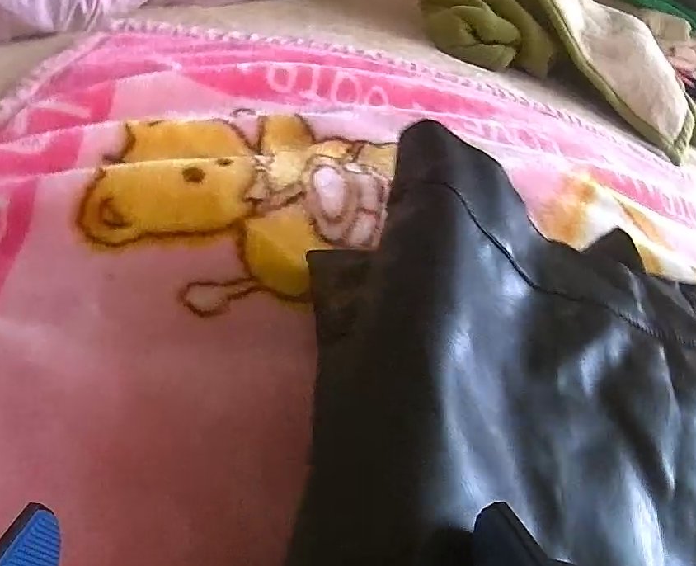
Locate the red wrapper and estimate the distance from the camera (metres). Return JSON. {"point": null, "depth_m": null}
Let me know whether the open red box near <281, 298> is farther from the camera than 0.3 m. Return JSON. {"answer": null}
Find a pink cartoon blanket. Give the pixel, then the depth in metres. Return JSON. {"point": [115, 423], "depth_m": 0.158}
